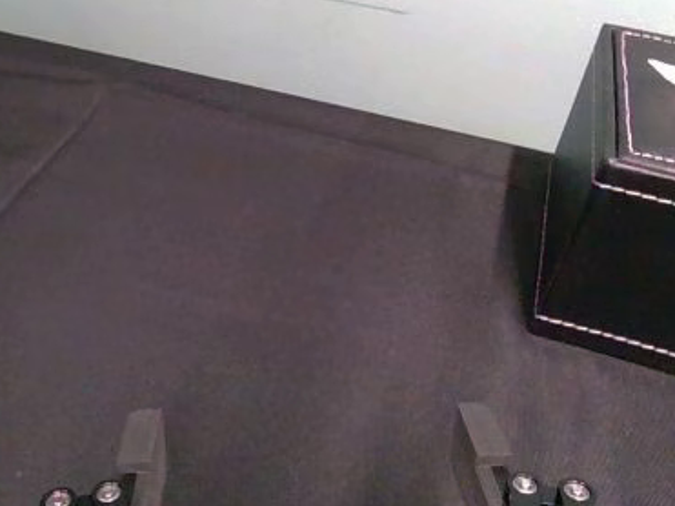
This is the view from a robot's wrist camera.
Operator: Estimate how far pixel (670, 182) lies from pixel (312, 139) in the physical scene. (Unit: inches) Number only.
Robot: 8.2
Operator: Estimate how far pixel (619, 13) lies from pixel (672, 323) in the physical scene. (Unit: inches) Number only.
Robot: 16.1
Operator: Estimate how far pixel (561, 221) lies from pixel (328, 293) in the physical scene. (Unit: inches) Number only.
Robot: 4.3
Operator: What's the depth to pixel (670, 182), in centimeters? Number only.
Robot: 26.6
